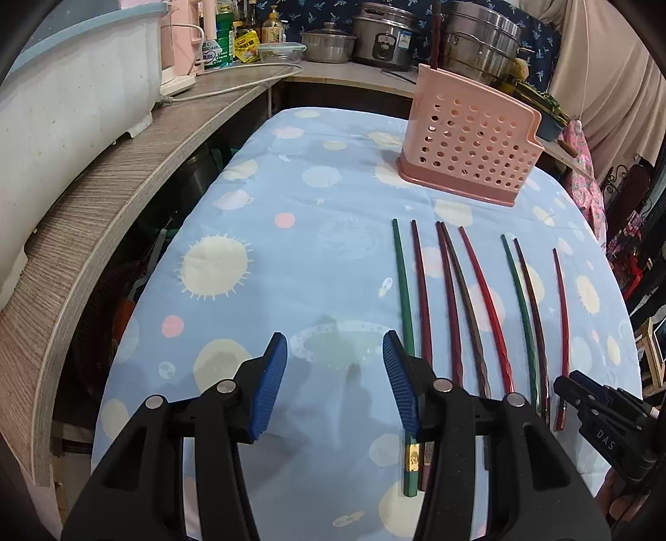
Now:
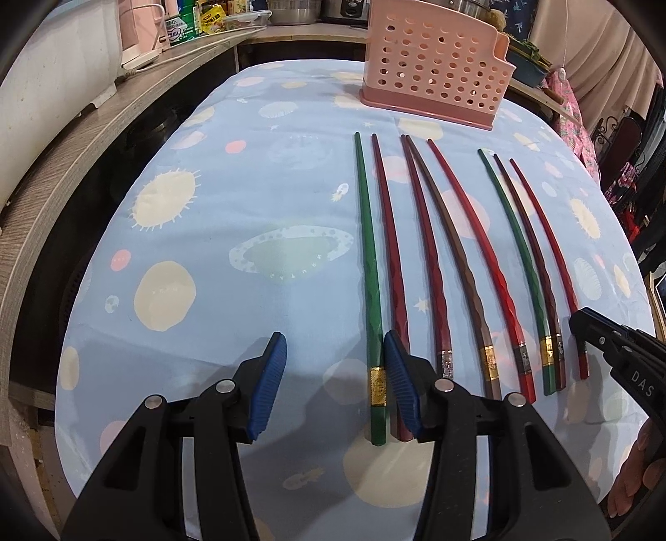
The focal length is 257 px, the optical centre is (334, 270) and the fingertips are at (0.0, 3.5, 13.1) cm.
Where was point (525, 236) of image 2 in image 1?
[532, 326]
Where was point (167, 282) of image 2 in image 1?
[229, 361]
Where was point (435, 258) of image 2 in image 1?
[459, 352]
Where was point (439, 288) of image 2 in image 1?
[459, 380]
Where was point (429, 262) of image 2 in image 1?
[454, 357]
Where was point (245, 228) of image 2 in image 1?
[301, 315]
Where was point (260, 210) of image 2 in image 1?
[314, 299]
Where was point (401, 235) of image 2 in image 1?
[434, 332]
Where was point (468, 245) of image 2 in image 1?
[485, 338]
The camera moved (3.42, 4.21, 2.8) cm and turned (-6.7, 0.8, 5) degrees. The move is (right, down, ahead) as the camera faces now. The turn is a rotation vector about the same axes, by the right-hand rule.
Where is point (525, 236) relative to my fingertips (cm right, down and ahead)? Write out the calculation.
Match in image 1: (532, 326)
Lens distortion: too large to triangulate
Estimated depth ≈ 17.1 cm
Right of the camera ≈ 16.2 cm
Down from the camera ≈ -2.8 cm
From the fingertips = (right, down, depth) − fingertips = (16.2, -2.8, 17.1) − (0.0, 3.5, 13.1) = (16.2, -6.3, 4.0) cm
Between the fingers? no
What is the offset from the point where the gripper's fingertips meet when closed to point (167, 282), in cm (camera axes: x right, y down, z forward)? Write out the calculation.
Match in image 1: (229, 361)
Lens distortion: too large to triangulate
Estimated depth ≈ 13.6 cm
Right of the camera ≈ -10.4 cm
Down from the camera ≈ 0.8 cm
From the fingertips = (right, down, depth) − fingertips = (-10.4, 0.8, 13.6) − (0.0, 3.5, 13.1) = (-10.4, -2.7, 0.5) cm
Between the fingers? no
